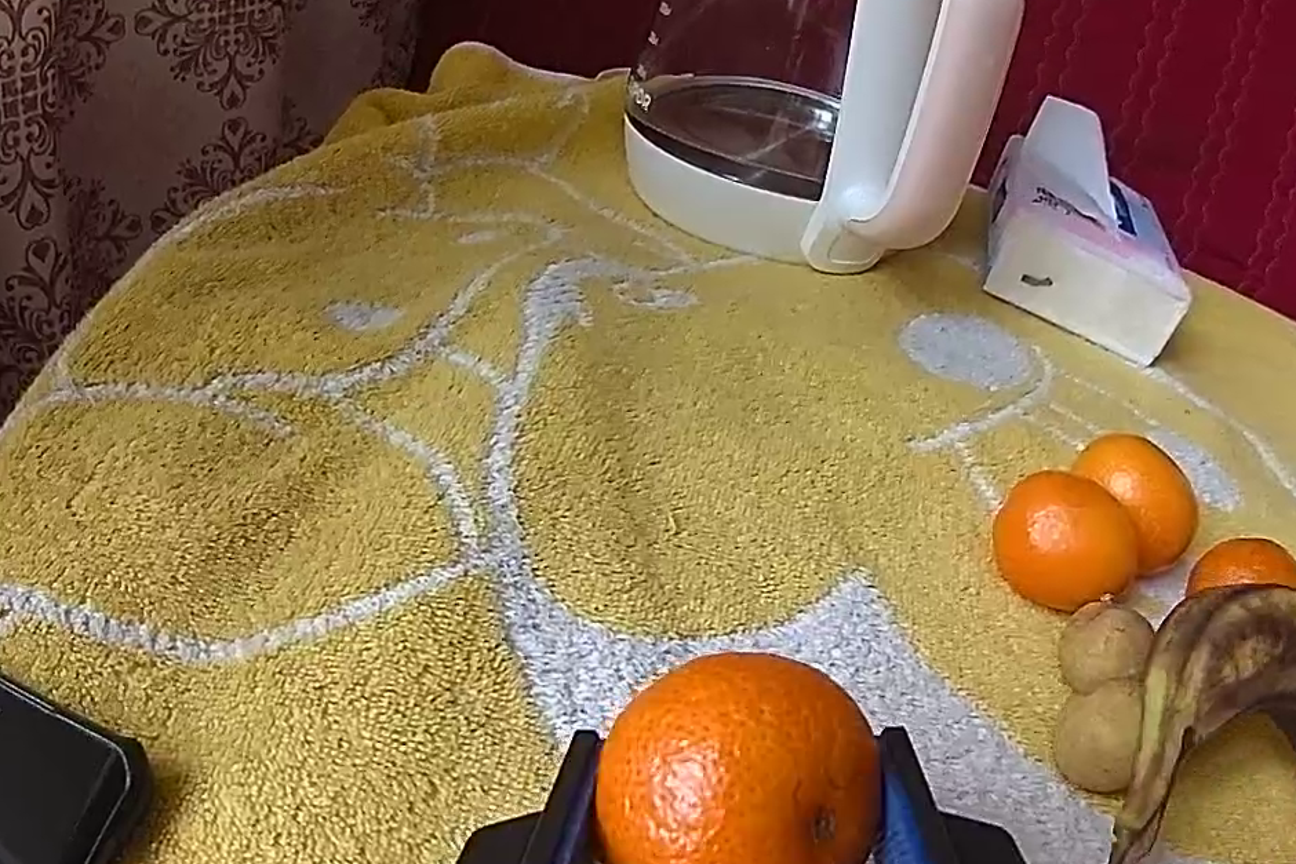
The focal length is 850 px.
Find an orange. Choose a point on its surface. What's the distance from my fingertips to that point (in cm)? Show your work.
Where the fingertips would meet: at (737, 757), depth ≈ 13.1 cm
Orange: at (735, 780), depth ≈ 9.5 cm
Forward = object depth - fingertip depth = 9.5 - 13.1 = -3.6 cm
Right of the fingertips ≈ 0.0 cm
Down from the fingertips ≈ -0.6 cm
Distance = √(forward² + right² + down²) = √((-3.6)² + 0.0² + (-0.6)²) = 3.6 cm
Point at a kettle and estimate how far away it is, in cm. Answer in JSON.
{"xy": [819, 70], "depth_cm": 29.7}
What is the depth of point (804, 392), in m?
0.268
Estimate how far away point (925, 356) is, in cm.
30.6
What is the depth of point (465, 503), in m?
0.195
